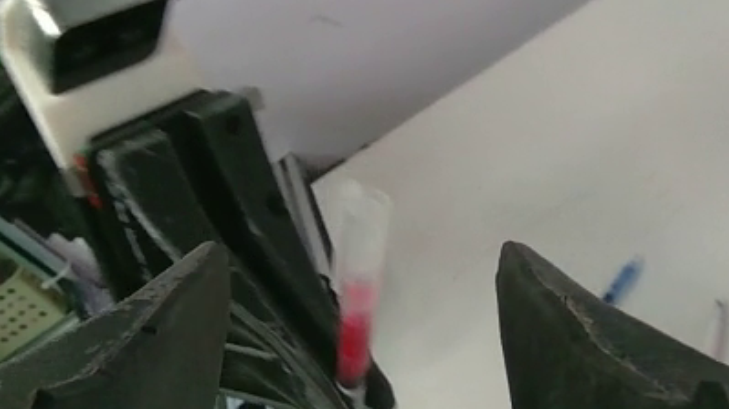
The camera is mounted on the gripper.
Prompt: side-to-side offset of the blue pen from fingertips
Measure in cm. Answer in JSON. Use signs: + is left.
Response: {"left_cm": -18.2}

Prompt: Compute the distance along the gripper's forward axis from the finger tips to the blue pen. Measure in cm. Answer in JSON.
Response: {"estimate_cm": 17.4}

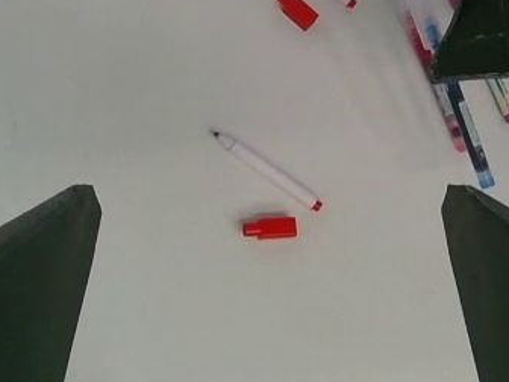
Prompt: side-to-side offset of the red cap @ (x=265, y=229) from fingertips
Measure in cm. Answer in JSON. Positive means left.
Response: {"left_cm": 0.3}

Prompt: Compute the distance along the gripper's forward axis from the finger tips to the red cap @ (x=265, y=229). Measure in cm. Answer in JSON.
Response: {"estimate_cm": 11.0}

